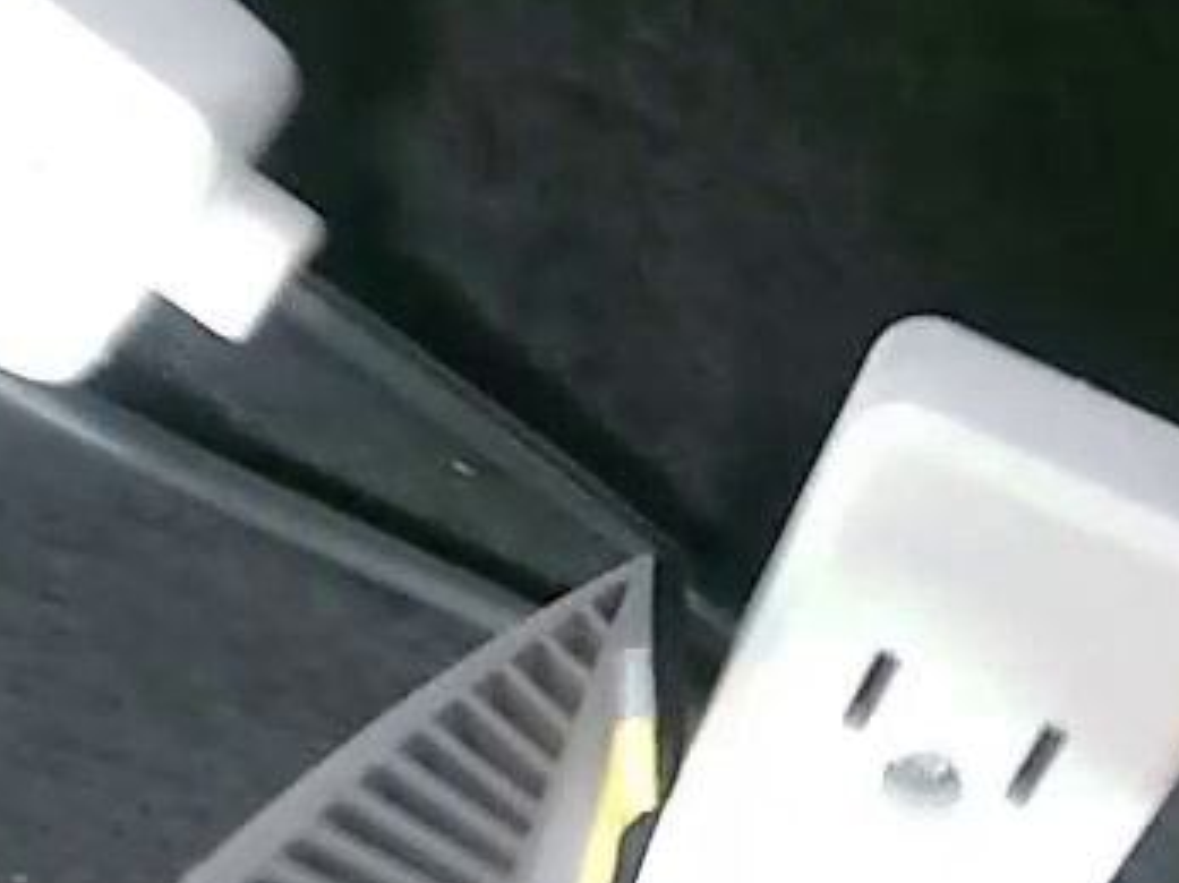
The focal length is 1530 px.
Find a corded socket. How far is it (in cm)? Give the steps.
Location: (1017, 602)
Endpoints: (742, 636), (1144, 826)
Size in the image = √((1144 - 742)² + (826 - 636)²) = 445 px
Real size ≈ 3.0 cm
Depth = focal length · real size / size in the image = 1530 · 3.0 / 445 = 10.3 cm
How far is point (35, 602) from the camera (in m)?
0.15
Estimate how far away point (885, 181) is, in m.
0.12
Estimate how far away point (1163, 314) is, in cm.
11.6
